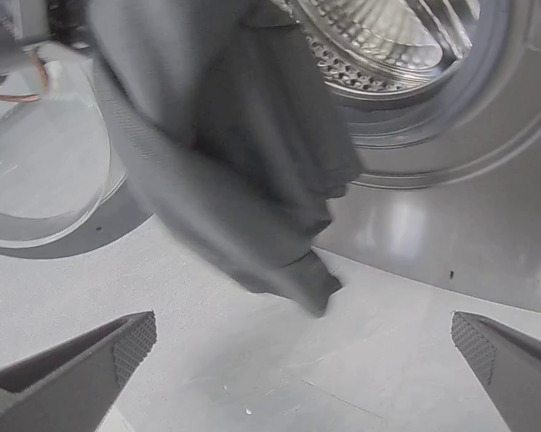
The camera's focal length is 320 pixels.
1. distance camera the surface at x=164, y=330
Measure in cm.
64.8 cm
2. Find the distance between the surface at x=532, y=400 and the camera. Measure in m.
0.061 m
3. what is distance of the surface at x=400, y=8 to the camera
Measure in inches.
18.0 in
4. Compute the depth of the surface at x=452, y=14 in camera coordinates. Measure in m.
0.400 m
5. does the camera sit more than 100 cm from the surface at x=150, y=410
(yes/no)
no
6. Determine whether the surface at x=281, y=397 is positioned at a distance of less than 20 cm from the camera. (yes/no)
no
